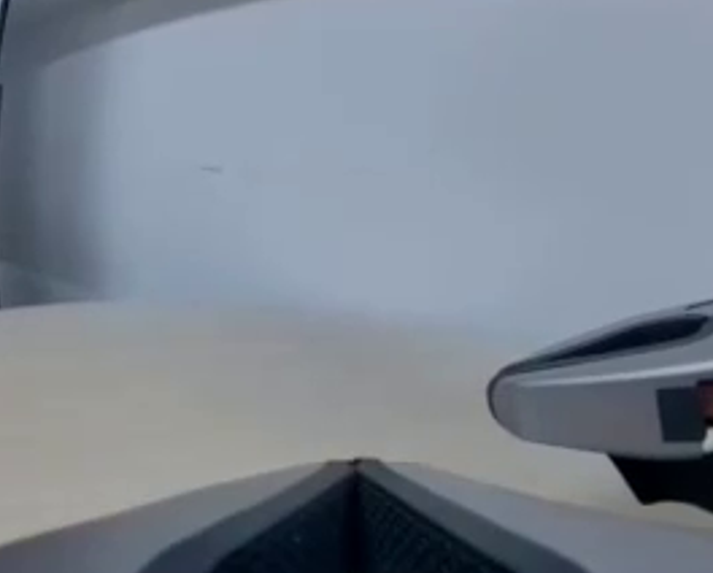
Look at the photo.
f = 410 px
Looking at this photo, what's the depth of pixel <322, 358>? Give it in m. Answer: 0.535
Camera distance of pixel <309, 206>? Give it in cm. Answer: 74.5
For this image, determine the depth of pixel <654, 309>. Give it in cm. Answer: 54.1
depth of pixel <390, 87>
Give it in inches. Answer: 25.6
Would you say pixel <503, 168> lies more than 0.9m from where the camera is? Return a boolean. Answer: false
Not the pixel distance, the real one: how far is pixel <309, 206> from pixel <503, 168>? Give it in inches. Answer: 13.9
